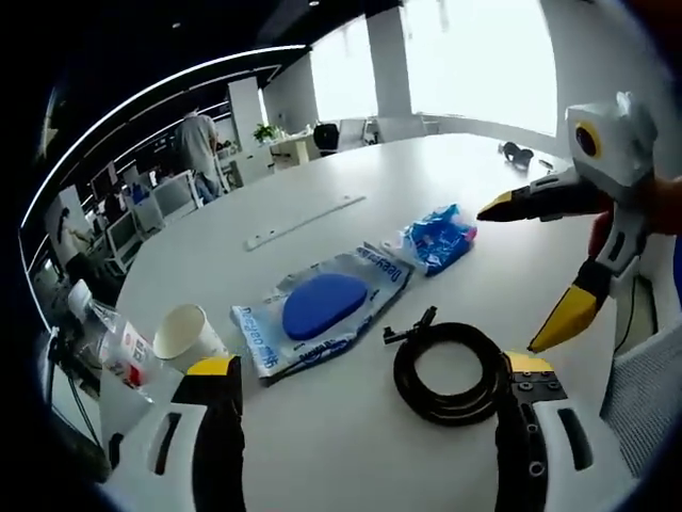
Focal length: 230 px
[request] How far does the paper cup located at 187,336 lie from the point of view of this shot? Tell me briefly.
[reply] Approximately 178 mm.
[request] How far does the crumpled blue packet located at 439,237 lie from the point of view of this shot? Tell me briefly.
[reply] Approximately 331 mm.
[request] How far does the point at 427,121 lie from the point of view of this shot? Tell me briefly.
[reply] Approximately 2194 mm.
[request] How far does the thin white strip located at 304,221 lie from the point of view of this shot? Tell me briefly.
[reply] Approximately 463 mm.
